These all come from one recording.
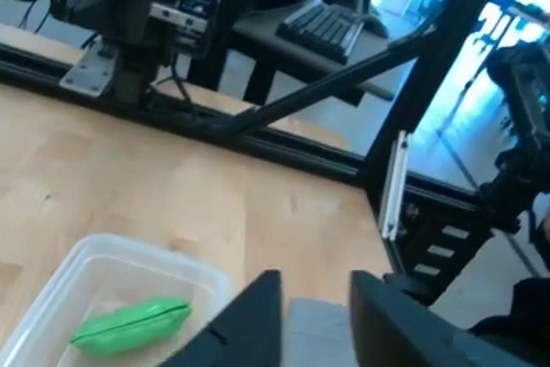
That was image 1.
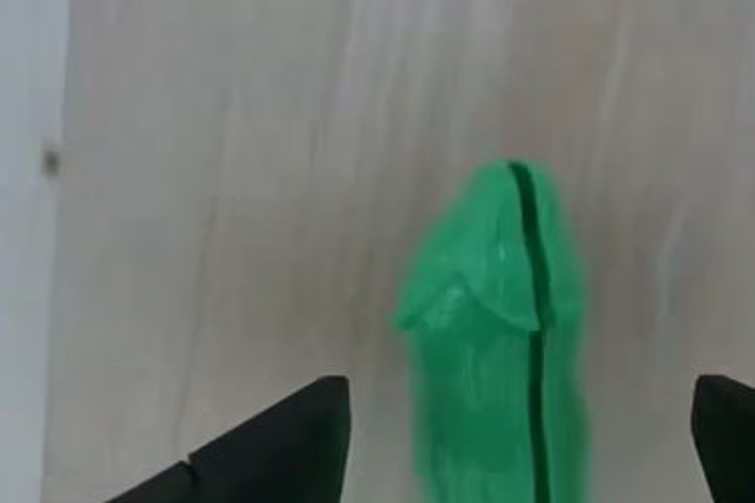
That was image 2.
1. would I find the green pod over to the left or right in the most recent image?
right
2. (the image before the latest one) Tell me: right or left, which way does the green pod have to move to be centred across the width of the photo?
right
